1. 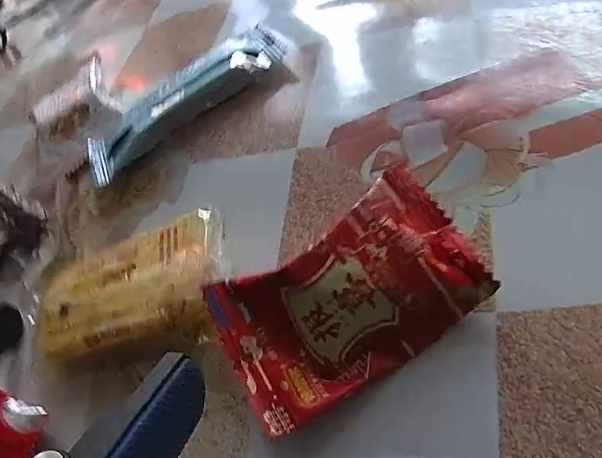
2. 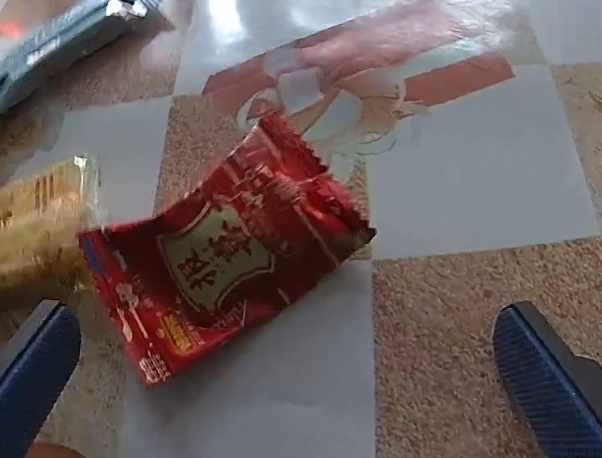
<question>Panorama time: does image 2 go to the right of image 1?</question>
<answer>Yes.</answer>
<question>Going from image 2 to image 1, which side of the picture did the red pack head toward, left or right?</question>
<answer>Right.</answer>
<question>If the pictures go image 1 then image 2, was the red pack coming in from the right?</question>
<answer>Yes.</answer>
